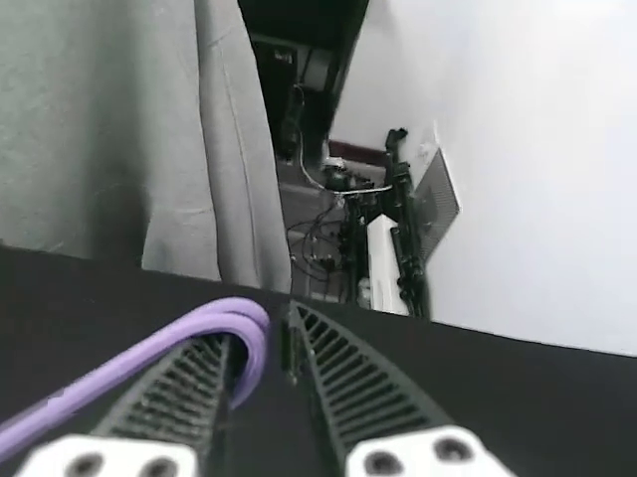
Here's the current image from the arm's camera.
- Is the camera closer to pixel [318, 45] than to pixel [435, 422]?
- No.
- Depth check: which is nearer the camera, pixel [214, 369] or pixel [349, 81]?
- Pixel [214, 369].
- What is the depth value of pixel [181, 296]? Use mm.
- Around 367 millimeters.
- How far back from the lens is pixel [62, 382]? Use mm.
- Around 306 millimeters.
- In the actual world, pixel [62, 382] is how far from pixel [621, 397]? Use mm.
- Around 446 millimeters.
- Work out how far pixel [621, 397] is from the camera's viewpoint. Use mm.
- Around 390 millimeters.
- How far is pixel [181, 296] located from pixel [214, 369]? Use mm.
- Around 283 millimeters.
